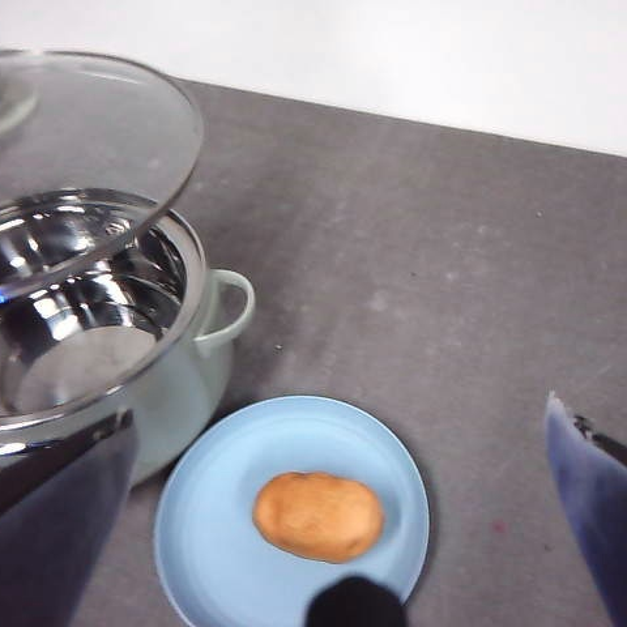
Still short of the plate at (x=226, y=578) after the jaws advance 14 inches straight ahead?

No.

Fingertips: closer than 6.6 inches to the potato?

No.

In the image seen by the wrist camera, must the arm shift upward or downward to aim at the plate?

down

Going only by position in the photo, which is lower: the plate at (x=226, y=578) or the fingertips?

The plate at (x=226, y=578).

